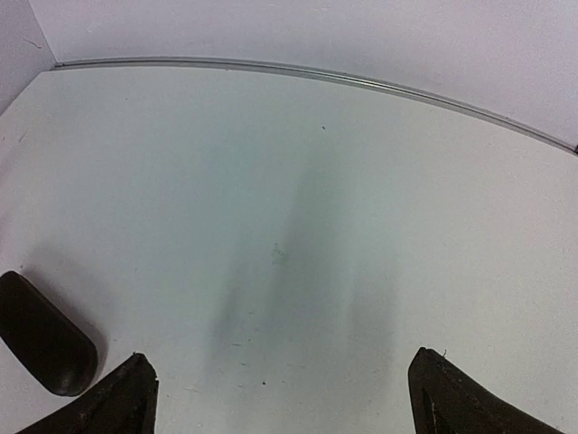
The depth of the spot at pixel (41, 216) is 12.0in.
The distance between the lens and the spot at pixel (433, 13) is 12.9in.
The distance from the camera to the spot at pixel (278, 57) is 18.1in.
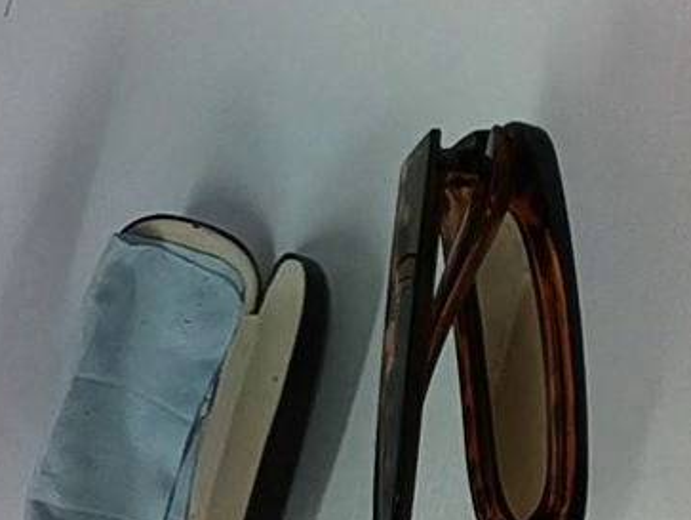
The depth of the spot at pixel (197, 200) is 10.9in.
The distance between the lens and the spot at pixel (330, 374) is 9.2in.
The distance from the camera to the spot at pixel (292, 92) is 10.3in.
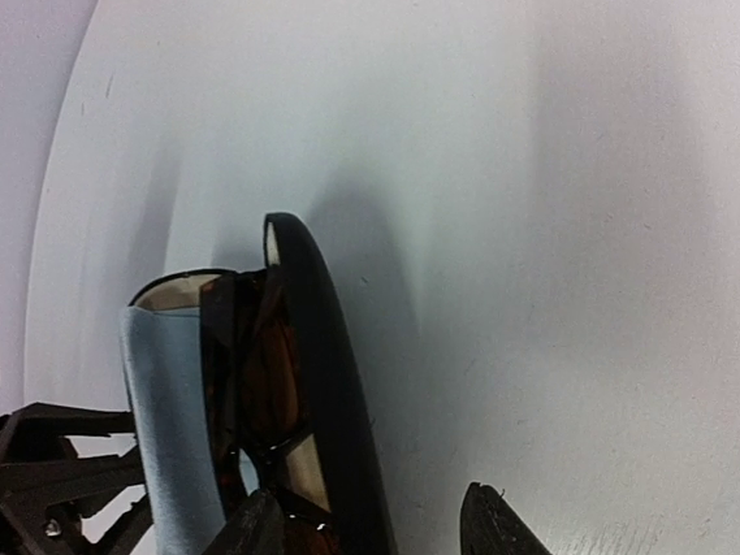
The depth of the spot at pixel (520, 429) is 4.6in.
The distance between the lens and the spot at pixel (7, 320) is 15.1in.
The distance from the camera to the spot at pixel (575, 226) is 4.5in.
